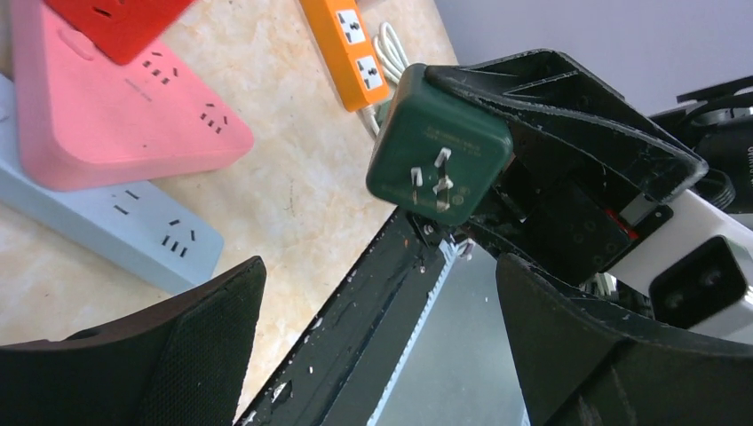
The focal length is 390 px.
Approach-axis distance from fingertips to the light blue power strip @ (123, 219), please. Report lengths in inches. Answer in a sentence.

The approach-axis offset between the TCP and the light blue power strip @ (123, 219) is 2.0 in.

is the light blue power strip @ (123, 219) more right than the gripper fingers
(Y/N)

N

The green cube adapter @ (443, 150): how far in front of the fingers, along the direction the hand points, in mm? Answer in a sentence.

Looking down the gripper's axis, the fingertips are behind the green cube adapter @ (443, 150) by 50 mm.

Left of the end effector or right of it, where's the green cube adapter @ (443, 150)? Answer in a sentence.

The green cube adapter @ (443, 150) is positioned to the gripper's right.

